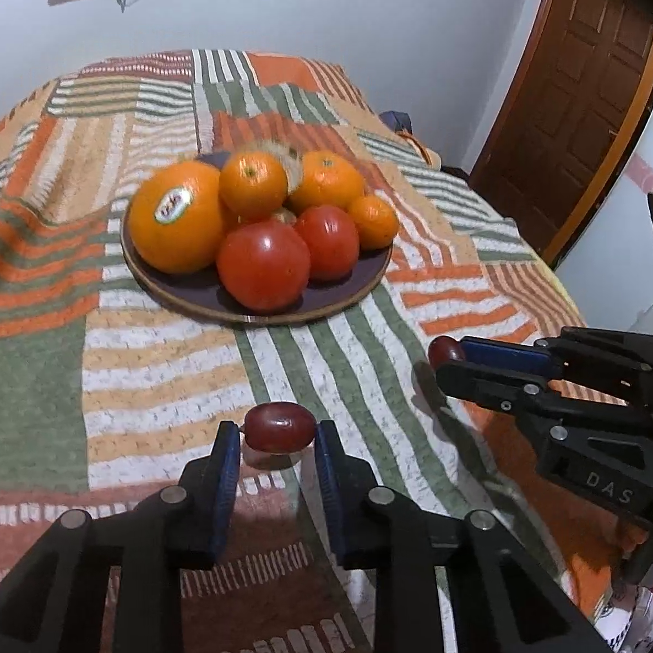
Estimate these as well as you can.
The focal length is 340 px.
is the tomato near (x=261, y=259) too wide for a gripper opening of 3 centimetres? (yes/no)
Yes.
Where the tomato near (x=261, y=259) currently is, that's where the sticker near (x=173, y=205) should go; what's the move in the camera's left/right, up/down and forward/back directions? Give it in cm.
4.5 centimetres to the right, 3.0 centimetres down and 0.4 centimetres forward.
